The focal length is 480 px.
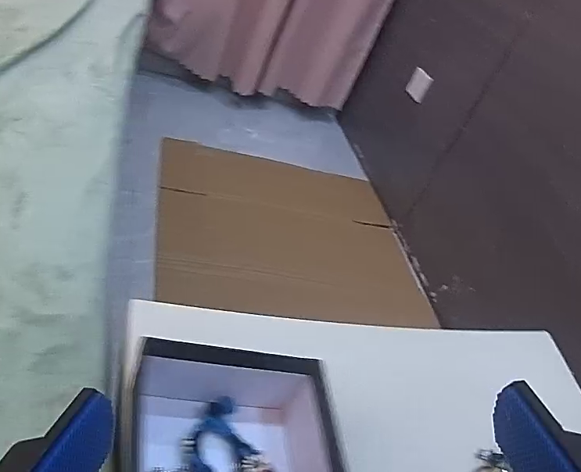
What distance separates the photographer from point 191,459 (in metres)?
0.248

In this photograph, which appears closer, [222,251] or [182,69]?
[222,251]

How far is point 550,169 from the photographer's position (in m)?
0.907

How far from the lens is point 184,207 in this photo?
3.775 ft

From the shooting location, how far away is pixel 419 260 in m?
1.290

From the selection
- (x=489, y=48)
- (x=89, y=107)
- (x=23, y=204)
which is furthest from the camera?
(x=489, y=48)

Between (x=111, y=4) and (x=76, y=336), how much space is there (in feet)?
2.399

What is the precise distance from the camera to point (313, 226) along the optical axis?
128.6cm

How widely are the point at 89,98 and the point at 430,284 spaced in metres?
0.976

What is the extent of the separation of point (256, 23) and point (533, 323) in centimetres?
122.2

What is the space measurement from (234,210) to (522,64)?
80.4cm

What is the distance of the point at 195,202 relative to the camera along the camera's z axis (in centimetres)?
118.5

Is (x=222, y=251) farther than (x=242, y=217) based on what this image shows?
No

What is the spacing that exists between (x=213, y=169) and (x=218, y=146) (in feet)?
0.445

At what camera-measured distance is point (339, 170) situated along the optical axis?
5.195 feet

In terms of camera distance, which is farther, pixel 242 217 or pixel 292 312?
pixel 242 217

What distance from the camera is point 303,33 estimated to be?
155.4 centimetres

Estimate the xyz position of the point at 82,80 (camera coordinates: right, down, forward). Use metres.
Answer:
(-0.263, -0.198, 0.546)

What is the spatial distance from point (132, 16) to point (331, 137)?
1079 millimetres

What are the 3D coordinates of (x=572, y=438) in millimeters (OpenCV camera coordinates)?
(58, 41, 80)

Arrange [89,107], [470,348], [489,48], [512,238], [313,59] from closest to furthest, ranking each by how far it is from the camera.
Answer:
[470,348], [89,107], [512,238], [489,48], [313,59]

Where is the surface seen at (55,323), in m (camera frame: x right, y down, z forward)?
(-0.157, 0.057, 0.291)

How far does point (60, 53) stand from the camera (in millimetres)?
579
